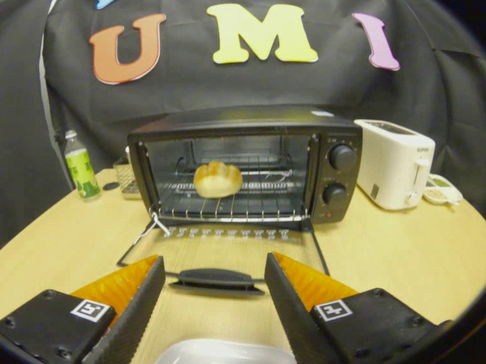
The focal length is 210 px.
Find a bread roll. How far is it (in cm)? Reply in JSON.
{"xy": [217, 180], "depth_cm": 30.5}
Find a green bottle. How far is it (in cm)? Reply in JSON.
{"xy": [79, 167], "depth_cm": 42.9}
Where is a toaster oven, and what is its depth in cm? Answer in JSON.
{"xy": [244, 161], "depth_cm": 50.9}
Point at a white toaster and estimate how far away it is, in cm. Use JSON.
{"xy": [396, 161], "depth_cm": 27.6}
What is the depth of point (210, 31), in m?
0.518
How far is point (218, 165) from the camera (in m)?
0.310
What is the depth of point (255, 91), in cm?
58.0
